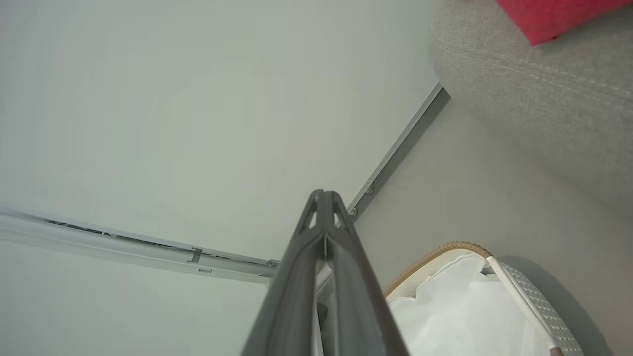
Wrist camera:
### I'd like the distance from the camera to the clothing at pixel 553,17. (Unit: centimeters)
13.8 cm

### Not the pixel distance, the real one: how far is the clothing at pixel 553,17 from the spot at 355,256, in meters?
0.192 m

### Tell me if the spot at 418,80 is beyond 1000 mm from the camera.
no

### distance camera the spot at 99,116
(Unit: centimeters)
55.0 cm

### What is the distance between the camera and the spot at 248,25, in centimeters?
50.9 cm

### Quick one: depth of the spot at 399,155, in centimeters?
80.3 cm

